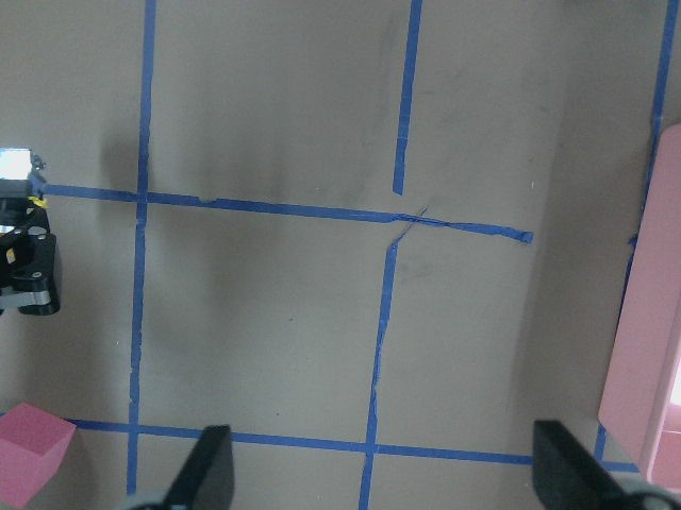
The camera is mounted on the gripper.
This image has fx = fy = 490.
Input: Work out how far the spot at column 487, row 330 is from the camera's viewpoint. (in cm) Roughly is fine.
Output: 49 centimeters
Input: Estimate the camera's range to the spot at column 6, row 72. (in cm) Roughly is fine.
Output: 45 centimeters
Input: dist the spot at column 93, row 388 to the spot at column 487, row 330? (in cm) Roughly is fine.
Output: 40 centimeters
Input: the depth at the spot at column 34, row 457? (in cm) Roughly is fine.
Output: 44 centimeters
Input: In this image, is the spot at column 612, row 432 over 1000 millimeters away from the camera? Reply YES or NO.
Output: NO
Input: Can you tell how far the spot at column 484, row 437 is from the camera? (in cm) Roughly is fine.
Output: 50 centimeters
